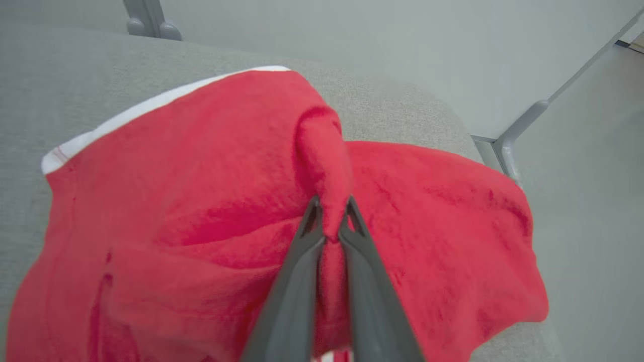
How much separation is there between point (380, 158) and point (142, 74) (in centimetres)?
24.2

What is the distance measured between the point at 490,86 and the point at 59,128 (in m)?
0.83

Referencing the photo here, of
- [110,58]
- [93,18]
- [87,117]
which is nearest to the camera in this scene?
[87,117]

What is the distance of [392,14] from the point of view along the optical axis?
0.51m

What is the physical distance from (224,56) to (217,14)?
0.31 metres

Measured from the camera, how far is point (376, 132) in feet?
0.87

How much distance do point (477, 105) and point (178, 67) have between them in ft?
2.48

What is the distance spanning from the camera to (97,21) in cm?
50.2

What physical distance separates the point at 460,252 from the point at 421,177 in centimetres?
6.2

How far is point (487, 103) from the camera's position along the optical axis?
0.70 metres

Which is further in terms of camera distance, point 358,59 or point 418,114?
point 358,59

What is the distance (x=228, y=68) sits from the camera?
0.27m

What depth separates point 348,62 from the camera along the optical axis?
0.59 metres

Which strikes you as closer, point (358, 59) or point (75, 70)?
point (75, 70)

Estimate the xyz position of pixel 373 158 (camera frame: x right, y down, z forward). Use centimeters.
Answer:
(4.4, -1.9, 20.8)

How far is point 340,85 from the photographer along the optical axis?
30.6 cm

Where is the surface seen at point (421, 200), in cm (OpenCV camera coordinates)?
(7.6, 1.5, 18.7)

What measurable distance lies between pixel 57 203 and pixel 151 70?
0.15 meters

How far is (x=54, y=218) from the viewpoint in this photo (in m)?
0.15

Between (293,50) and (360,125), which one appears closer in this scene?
(360,125)

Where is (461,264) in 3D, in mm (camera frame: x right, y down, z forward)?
(91, 55, 161)

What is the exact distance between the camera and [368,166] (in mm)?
200

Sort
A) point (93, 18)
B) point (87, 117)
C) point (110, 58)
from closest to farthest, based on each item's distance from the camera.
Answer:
point (87, 117), point (110, 58), point (93, 18)
